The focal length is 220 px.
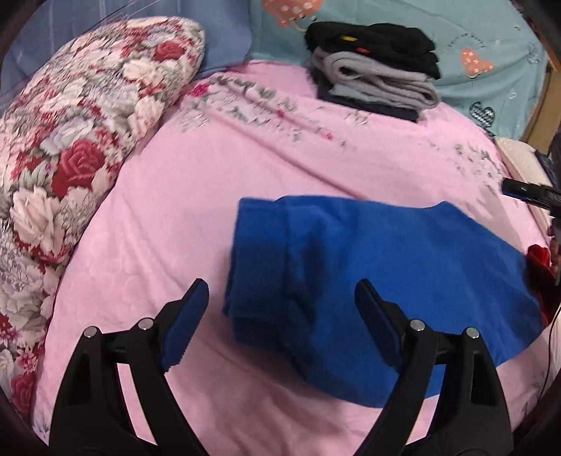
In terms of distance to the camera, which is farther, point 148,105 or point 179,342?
point 148,105

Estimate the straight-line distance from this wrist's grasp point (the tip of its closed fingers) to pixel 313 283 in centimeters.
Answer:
2.1

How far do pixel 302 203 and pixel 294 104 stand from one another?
0.842 ft

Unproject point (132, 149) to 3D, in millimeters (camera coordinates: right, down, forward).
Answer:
(-214, -106, 244)

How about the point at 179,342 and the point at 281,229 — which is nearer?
the point at 179,342

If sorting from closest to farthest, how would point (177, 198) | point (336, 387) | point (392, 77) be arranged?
point (336, 387), point (177, 198), point (392, 77)

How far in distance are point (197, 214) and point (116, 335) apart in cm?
15.6

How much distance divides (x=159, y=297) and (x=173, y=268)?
29 mm

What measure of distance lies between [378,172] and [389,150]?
2.81 inches

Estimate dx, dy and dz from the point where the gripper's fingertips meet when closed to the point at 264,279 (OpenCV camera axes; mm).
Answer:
(-10, 0, 0)

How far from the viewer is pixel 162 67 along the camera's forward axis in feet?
0.840

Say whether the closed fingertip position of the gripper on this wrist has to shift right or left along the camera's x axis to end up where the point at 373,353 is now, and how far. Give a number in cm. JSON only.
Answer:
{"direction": "right", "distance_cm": 5.7}

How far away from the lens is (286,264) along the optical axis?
0.137m

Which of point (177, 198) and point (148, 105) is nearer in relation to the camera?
point (177, 198)

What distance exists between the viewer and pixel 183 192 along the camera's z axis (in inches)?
8.73

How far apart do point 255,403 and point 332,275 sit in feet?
0.340

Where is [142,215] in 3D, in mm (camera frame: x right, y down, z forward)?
(-148, -9, 197)

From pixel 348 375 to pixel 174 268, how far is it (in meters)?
0.159

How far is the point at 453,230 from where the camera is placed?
0.188m

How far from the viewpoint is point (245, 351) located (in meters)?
0.131

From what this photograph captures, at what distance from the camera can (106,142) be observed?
187 millimetres

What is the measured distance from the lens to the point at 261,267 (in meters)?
0.135

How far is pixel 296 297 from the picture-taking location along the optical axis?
0.415ft

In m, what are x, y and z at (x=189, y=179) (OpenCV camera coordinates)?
(-0.106, -0.051, 0.233)

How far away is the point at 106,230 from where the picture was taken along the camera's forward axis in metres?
0.178

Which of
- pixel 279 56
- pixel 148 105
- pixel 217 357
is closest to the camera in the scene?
pixel 217 357

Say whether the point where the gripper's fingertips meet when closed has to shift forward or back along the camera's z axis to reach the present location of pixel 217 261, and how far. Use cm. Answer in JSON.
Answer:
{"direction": "forward", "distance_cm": 5.0}
